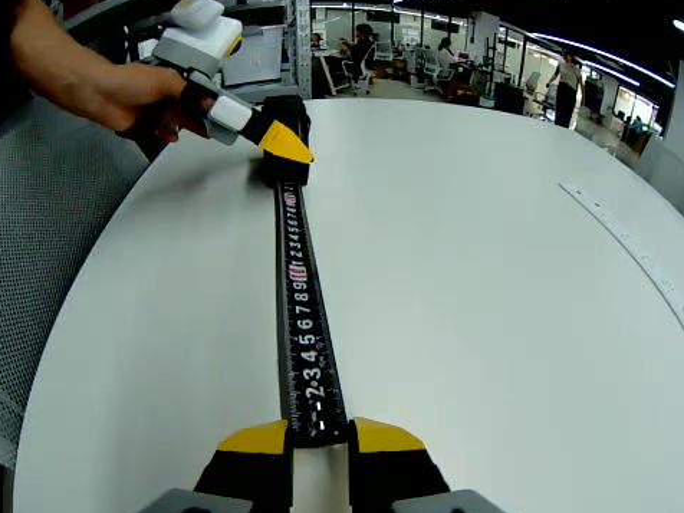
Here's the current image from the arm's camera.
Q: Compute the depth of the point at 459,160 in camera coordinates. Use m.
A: 0.369 meters
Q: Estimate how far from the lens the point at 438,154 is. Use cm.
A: 38.1 centimeters
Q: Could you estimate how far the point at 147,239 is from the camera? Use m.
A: 0.231 meters
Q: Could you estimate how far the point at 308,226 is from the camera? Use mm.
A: 231 millimeters
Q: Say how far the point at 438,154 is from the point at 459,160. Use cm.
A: 2.9 centimeters
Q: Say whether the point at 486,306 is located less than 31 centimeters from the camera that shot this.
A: yes
